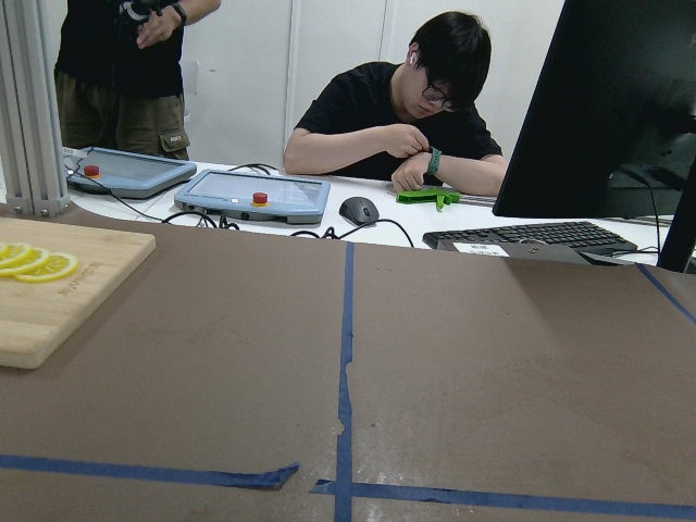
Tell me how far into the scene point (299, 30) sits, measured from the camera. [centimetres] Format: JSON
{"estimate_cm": 231.2}
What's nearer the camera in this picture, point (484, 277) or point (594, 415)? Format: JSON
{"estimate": "point (594, 415)"}
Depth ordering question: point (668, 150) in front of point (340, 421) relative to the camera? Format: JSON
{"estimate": false}
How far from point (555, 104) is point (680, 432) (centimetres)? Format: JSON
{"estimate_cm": 41.3}
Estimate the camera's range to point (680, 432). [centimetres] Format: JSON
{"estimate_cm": 39.6}
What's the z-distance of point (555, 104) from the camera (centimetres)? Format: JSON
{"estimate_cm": 64.0}
